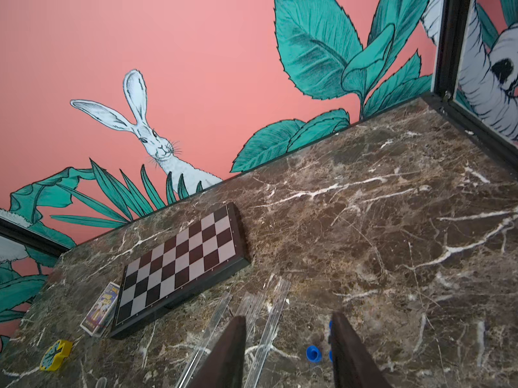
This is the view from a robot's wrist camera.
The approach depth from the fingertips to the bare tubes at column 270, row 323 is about 15.2 cm.
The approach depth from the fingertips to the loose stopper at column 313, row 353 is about 10.1 cm.
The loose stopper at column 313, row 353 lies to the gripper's right.
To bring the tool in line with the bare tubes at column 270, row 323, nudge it left.
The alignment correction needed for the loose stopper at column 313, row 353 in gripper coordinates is 3.4 cm right and 19.4 cm down.
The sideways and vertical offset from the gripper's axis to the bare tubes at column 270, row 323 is 2.4 cm left and 21.2 cm down.
